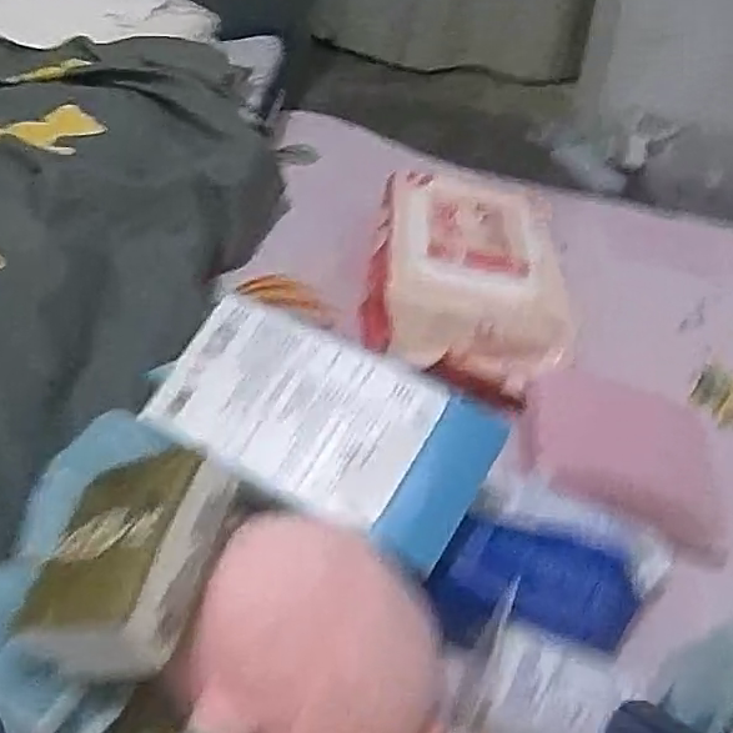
Operator: Sweeping sideways from the photo's centre, which direction gets you to the edge without ever passing the pink folded cloth @ (641, 442), left or right?
(A) right (B) left
Robot: (B)
Operator: Using a camera frame where z increases straight out from the lens, is the z value of the pink plush toy larger than that of the pink wipes pack?
(A) no (B) yes
Robot: (A)
Operator: If the pink plush toy were pulled directly toward the pink wipes pack, would it move to the right or left in the image?
(A) right (B) left
Robot: (A)
Operator: Is a small leftward camera yaw a good way to centre the gold-green box @ (122, 567)?
(A) yes (B) no
Robot: (A)
Operator: If someone pokes the left side of the pink wipes pack from the camera's perspective, does it slide farther or closer with respect to the pink plush toy?
(A) farther (B) closer
Robot: (A)
Operator: Suppose a leash fixed at the camera lets a toy go as far as the pink plush toy at most. Could the toy get to the pink wipes pack?
(A) yes (B) no
Robot: (B)
